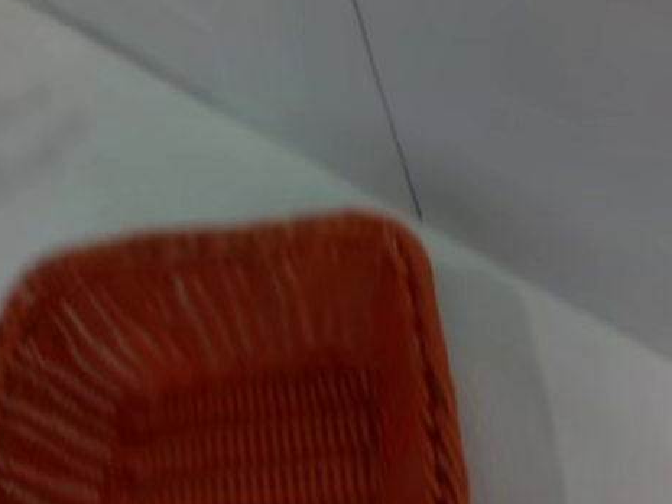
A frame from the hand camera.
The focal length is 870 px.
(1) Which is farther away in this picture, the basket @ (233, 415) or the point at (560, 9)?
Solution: basket @ (233, 415)
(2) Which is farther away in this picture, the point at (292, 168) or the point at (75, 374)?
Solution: point at (292, 168)
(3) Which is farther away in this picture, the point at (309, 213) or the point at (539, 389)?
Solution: point at (309, 213)
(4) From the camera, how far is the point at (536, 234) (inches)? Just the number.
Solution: 15.8
